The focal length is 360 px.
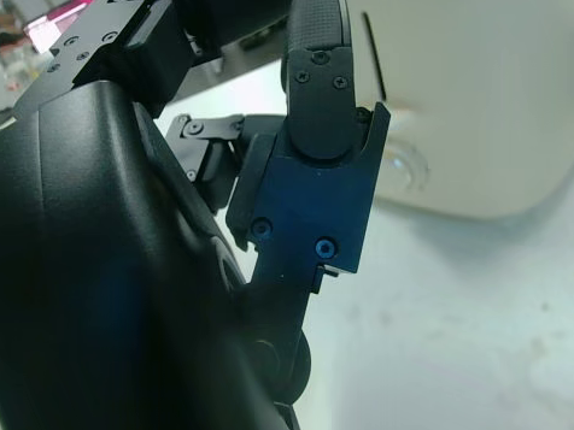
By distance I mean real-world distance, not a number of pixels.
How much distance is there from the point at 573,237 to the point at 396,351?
0.112 metres

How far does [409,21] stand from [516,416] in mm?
168

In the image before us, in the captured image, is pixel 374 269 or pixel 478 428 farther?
pixel 374 269

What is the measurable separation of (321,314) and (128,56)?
7.30 inches

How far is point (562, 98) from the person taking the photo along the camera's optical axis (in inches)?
7.19

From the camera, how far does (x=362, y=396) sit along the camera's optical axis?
0.597 feet

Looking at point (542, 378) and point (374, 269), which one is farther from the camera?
point (374, 269)

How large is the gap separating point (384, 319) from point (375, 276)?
0.028 meters

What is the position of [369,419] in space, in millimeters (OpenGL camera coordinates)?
(36, -91, -175)

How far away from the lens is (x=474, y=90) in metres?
0.165

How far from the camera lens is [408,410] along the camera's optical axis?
0.173 metres

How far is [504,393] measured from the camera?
0.550ft

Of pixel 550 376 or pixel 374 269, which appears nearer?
pixel 550 376

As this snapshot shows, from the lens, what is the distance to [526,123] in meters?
0.175

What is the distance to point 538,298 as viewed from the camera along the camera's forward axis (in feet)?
0.625

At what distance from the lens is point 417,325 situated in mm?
198

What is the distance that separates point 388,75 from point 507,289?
123mm

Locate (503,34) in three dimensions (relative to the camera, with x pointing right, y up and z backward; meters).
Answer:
(0.086, 0.073, -0.147)

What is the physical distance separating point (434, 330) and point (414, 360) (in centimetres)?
1.9

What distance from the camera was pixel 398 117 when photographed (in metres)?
0.193

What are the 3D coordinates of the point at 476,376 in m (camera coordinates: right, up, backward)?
(0.082, -0.070, -0.175)
